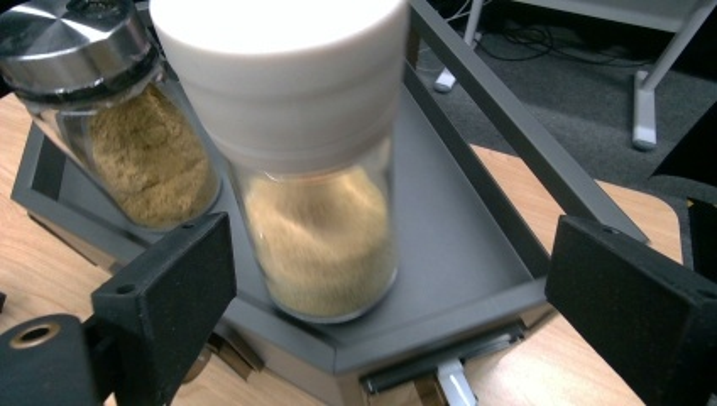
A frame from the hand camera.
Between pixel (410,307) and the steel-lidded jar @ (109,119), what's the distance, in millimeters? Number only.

150

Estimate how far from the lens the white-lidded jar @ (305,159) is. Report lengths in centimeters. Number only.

9.2

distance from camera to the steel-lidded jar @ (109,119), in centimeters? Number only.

14.9

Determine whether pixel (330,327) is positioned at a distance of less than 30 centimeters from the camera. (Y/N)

Y

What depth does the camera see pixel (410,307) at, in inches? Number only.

6.5

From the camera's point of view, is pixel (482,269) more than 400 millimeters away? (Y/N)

N

